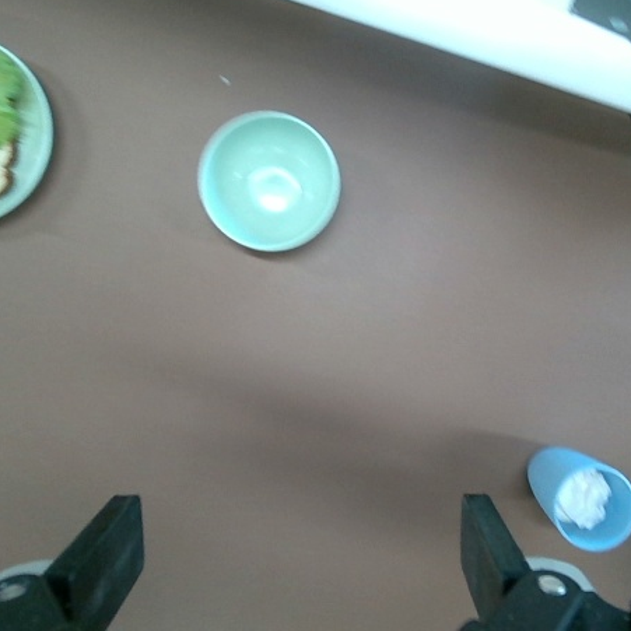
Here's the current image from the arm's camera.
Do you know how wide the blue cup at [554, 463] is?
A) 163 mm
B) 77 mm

B)

